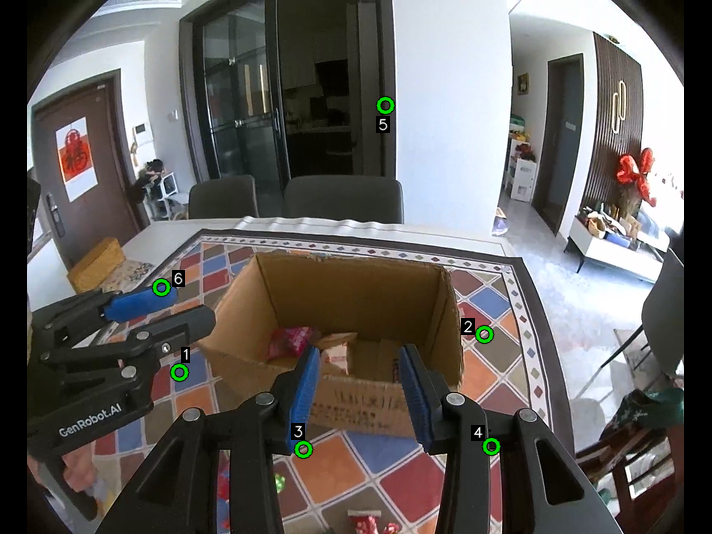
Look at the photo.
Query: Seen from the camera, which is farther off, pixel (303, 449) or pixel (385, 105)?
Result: pixel (385, 105)
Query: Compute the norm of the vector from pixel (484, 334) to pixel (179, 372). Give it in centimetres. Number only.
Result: 51.0
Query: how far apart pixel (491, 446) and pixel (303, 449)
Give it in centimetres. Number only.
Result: 26.1
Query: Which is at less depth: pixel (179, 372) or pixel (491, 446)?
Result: pixel (491, 446)
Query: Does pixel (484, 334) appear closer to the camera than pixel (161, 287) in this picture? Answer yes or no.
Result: no
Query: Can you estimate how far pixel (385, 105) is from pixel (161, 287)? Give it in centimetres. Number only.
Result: 131.5
